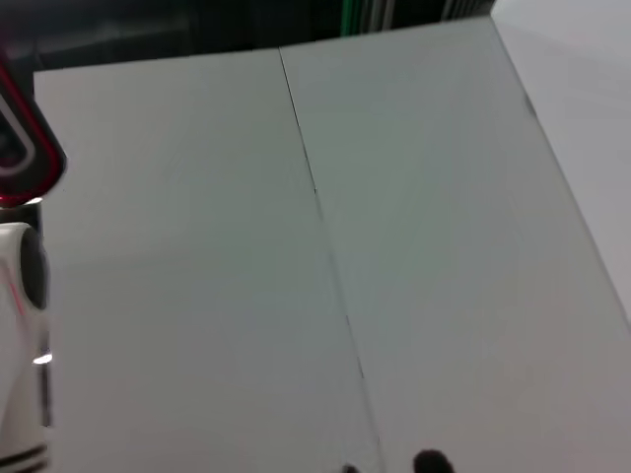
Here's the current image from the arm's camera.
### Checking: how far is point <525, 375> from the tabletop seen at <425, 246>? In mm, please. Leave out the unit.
207

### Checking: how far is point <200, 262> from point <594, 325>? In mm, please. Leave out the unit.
521

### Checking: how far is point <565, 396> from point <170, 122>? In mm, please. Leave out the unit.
641

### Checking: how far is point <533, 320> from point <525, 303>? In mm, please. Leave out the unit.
25

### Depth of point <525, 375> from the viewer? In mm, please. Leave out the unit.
763

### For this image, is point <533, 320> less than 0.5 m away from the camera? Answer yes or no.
No

